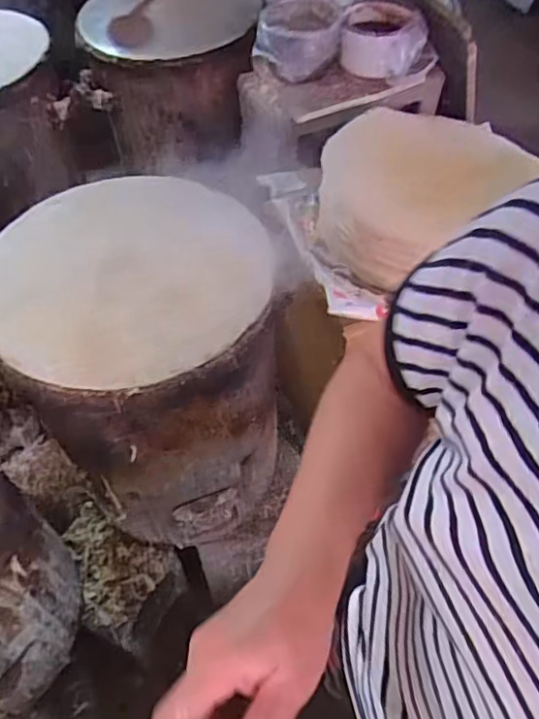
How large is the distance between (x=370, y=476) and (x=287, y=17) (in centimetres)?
98.6

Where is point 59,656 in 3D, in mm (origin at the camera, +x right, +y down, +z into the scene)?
(-317, 448, 872)

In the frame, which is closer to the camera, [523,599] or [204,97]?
[523,599]

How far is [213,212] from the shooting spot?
77.1 cm

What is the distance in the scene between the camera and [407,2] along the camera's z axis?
114.0 cm

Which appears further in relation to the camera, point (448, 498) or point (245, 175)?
point (245, 175)

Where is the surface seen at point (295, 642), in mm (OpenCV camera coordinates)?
(14, 152, 311)

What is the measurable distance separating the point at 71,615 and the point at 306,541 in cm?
72.5

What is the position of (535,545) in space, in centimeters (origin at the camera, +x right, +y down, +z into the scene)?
(11.4, 8.0, 25.2)

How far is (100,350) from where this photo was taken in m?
0.664

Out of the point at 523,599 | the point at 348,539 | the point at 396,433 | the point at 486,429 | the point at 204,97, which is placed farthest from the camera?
the point at 204,97

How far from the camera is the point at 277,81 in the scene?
44.74 inches

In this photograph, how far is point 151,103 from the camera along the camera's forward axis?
1232mm

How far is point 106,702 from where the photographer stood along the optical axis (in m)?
1.232

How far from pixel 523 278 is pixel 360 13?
3.467 feet

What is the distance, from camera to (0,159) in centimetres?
122.1

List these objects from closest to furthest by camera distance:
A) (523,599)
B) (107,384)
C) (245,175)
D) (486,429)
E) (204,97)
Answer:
(523,599) → (486,429) → (107,384) → (245,175) → (204,97)

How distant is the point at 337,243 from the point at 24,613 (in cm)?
72.0

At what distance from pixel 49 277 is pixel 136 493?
0.336m

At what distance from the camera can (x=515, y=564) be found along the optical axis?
261mm

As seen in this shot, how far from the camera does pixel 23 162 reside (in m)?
1.253

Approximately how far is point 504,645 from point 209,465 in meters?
0.600

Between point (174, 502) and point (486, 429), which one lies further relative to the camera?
point (174, 502)
